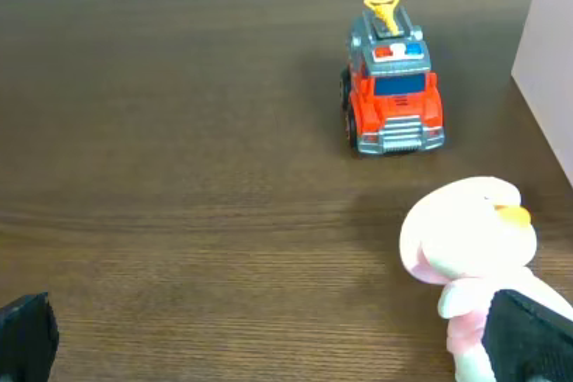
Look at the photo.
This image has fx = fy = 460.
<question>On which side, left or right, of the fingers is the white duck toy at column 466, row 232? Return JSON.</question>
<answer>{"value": "right"}</answer>
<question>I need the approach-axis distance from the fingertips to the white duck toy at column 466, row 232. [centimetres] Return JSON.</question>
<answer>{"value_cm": 10.6}</answer>
